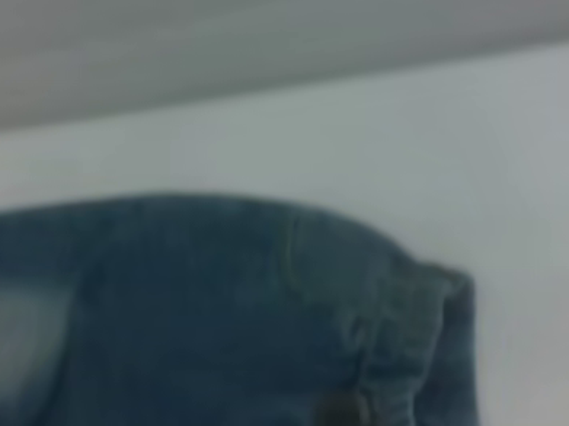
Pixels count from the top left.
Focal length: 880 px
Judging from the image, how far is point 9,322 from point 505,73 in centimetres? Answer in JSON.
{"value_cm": 39.7}

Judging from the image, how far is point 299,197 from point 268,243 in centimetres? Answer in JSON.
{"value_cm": 5.0}

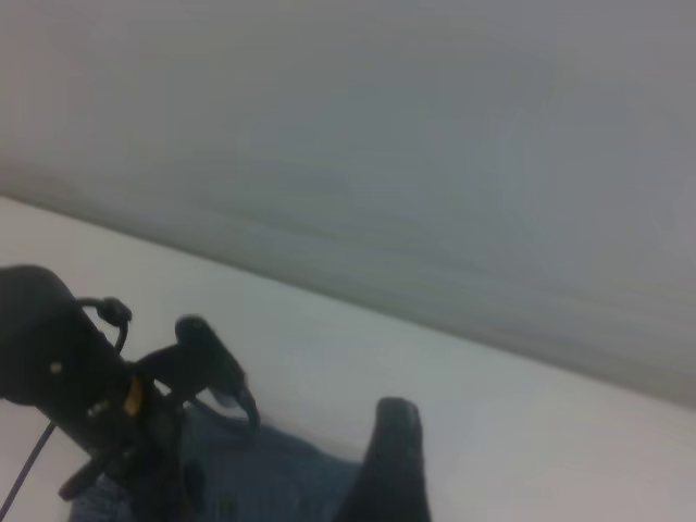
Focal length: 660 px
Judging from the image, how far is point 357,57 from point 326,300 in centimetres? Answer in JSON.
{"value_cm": 31.8}

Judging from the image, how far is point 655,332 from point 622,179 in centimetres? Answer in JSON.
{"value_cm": 22.4}

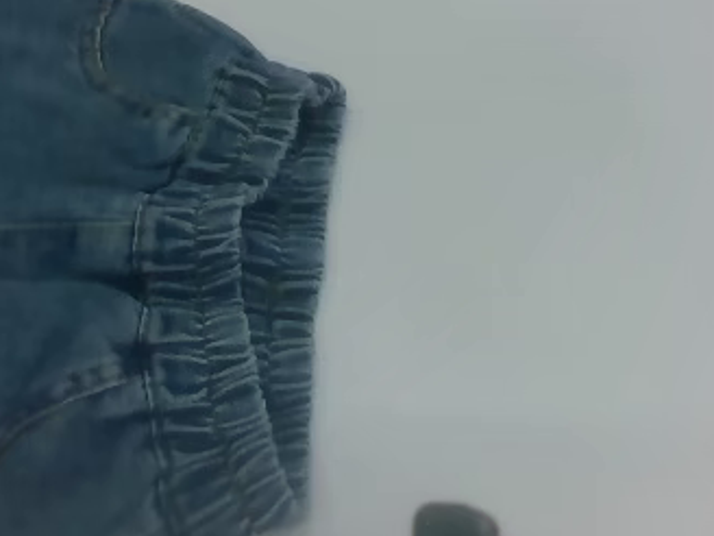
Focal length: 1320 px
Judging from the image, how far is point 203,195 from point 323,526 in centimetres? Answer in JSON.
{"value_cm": 15.8}

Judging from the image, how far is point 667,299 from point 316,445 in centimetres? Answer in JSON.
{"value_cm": 15.8}

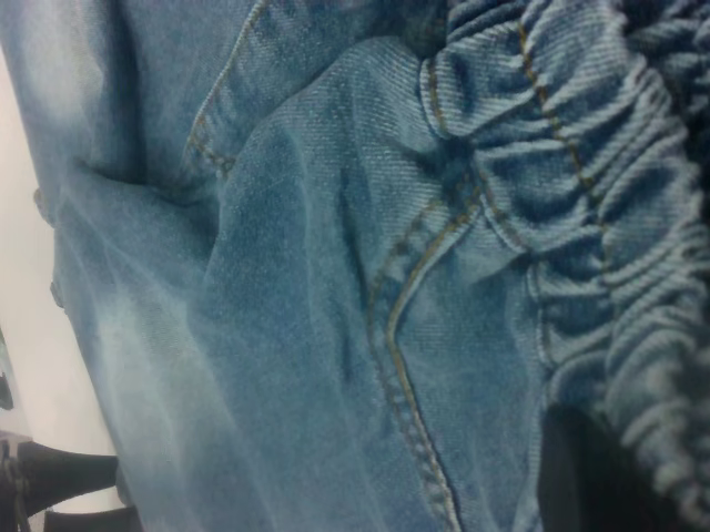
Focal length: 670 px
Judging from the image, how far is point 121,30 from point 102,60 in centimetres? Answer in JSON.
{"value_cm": 1.7}

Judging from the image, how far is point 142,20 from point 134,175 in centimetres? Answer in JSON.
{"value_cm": 6.8}

